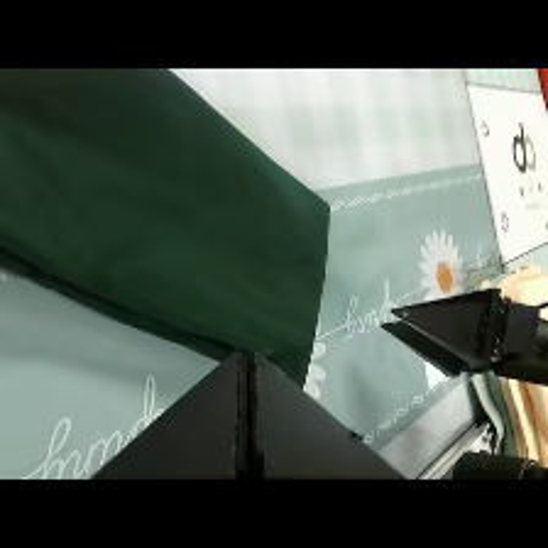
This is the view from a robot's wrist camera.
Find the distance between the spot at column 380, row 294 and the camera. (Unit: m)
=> 0.588
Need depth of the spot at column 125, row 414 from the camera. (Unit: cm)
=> 37.3
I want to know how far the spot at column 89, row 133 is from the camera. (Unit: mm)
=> 377
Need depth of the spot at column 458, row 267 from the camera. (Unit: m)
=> 0.715
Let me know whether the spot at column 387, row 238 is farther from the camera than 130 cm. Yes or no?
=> No.
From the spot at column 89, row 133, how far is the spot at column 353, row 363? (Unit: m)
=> 0.309
